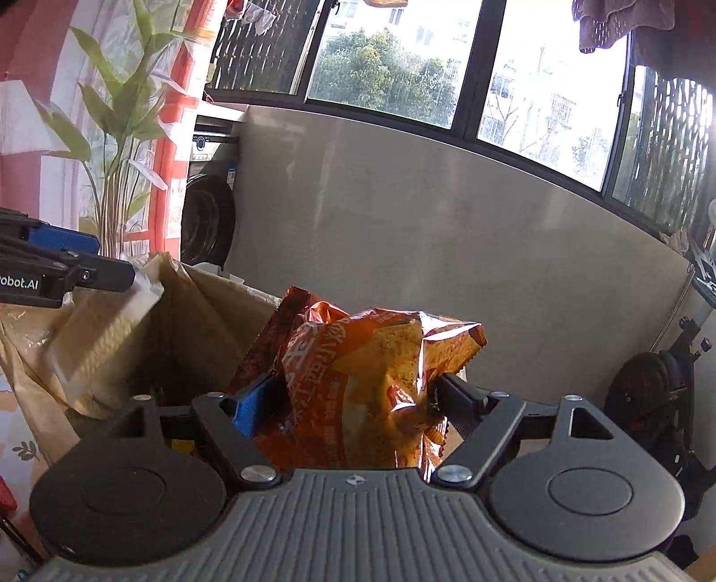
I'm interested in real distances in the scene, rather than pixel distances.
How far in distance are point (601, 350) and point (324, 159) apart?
1532mm

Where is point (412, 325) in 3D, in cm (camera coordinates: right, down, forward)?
(2.2, 1.1, 12.8)

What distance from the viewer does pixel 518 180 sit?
1.138 meters

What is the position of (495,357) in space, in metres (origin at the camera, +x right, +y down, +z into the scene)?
(0.635, 0.279, 1.401)

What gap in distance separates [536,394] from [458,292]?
0.687 m

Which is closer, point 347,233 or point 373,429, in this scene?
point 373,429

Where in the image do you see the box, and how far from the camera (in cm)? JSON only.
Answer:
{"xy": [188, 323], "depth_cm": 28.8}

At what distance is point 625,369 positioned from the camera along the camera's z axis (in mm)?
1140

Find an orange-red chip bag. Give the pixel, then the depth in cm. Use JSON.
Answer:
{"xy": [367, 381], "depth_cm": 11.3}

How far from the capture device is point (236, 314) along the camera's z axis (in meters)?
0.274

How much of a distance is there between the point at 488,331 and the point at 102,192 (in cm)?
142.3

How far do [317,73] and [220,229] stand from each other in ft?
2.699

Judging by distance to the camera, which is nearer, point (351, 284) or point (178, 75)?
point (178, 75)

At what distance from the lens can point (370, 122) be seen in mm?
1252

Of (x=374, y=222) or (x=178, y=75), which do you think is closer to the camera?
(x=178, y=75)

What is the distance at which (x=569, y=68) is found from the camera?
1013mm

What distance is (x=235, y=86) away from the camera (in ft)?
4.470

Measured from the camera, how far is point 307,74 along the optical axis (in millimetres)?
1249

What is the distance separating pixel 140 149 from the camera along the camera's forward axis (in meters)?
0.527

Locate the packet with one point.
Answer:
[103, 340]

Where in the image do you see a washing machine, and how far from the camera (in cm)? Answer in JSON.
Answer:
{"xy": [210, 215], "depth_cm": 120.7}
